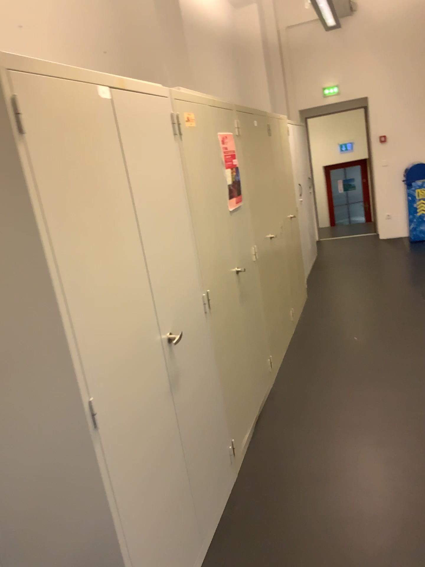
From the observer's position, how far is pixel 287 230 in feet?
14.9

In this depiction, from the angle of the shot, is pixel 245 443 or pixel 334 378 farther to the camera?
pixel 334 378

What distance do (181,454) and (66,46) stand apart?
2.33 meters

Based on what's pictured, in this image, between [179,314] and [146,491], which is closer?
[146,491]

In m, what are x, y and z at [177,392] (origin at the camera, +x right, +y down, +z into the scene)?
(-0.14, 0.45, 1.87)

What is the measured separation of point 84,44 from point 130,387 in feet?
7.61

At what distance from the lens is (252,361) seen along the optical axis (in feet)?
9.72

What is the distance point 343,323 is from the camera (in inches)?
165

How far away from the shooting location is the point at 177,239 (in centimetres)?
199

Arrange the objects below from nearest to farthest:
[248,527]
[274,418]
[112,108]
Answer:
[112,108] < [248,527] < [274,418]

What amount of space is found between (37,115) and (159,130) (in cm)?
77

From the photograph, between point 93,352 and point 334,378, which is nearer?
point 93,352

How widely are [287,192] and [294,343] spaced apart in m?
1.76

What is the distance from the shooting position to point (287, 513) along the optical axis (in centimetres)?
211

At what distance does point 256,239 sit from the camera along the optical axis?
3295mm

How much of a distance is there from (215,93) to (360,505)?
368cm

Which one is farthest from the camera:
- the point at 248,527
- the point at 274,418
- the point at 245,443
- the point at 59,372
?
the point at 274,418

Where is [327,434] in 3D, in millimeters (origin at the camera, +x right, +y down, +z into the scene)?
(646, 871, 2639)

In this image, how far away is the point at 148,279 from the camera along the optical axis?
5.60 ft

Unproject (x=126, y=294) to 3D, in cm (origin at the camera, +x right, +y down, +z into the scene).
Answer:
(-28, 6, 155)

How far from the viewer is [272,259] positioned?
3709 millimetres

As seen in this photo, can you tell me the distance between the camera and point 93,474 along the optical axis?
133 cm

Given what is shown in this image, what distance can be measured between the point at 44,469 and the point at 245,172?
2.29 m
